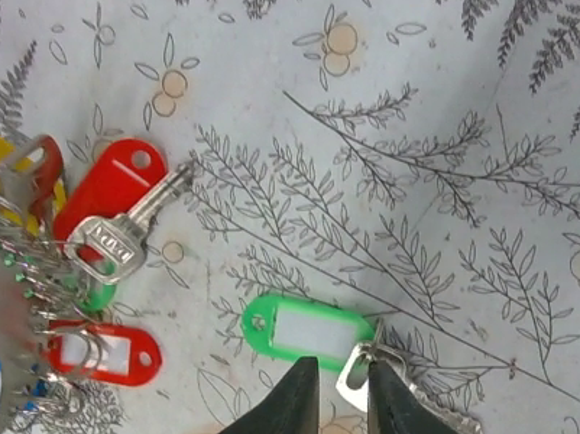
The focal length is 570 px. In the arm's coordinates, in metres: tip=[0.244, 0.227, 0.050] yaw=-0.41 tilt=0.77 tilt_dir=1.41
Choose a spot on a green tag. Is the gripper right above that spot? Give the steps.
Green tag: pixel (290, 329)
Going straight down, the gripper lands at: (373, 341)
Offset right in the picture ≈ -0.030 m
Offset up in the picture ≈ 0.003 m
Picture right, in the arm's axes = (cos(yaw), sin(yaw)) = (cos(-0.41), sin(-0.41)) = (0.917, -0.399)
Picture up, in the arm's axes = (-sin(yaw), cos(yaw)) = (0.399, 0.917)
Move = offset right · picture right + offset up · picture up = -0.030 · (0.917, -0.399) + 0.003 · (0.399, 0.917) = (-0.026, 0.015) m
Target = tip + move = (0.244, 0.227) + (-0.026, 0.015) = (0.218, 0.242) m
Distance to move = √((-0.026)² + 0.015²) = 0.030 m
Lined up (within 0.02 m)? 0.030 ≥ 0.02, so no
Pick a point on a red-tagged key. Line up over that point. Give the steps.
Red-tagged key: pixel (129, 362)
Going straight down, the gripper lands at: (373, 341)
Offset right in the picture ≈ -0.094 m
Offset up in the picture ≈ -0.012 m
Picture right, in the arm's axes = (cos(yaw), sin(yaw)) = (cos(-0.41), sin(-0.41)) = (0.917, -0.399)
Picture up, in the arm's axes = (-sin(yaw), cos(yaw)) = (0.399, 0.917)
Move = offset right · picture right + offset up · picture up = -0.094 · (0.917, -0.399) + (-0.012) · (0.399, 0.917) = (-0.091, 0.027) m
Target = tip + move = (0.244, 0.227) + (-0.091, 0.027) = (0.153, 0.254) m
Distance to move = √((-0.091)² + 0.027²) = 0.095 m
Already lined up (within 0.02 m)? 0.095 ≥ 0.02, so no
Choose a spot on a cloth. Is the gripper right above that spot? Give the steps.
Cloth: pixel (499, 152)
Going straight down, the gripper lands at: (373, 341)
Offset right in the picture ≈ 0.040 m
Offset up in the picture ≈ 0.062 m
Picture right, in the arm's axes = (cos(yaw), sin(yaw)) = (cos(-0.41), sin(-0.41)) = (0.917, -0.399)
Picture up, in the arm's axes = (-sin(yaw), cos(yaw)) = (0.399, 0.917)
Move = offset right · picture right + offset up · picture up = 0.040 · (0.917, -0.399) + 0.062 · (0.399, 0.917) = (0.061, 0.041) m
Target = tip + move = (0.244, 0.227) + (0.061, 0.041) = (0.305, 0.268) m
Distance to move = √(0.061² + 0.041²) = 0.073 m
Lined up (within 0.02 m)? 0.073 ≥ 0.02, so no
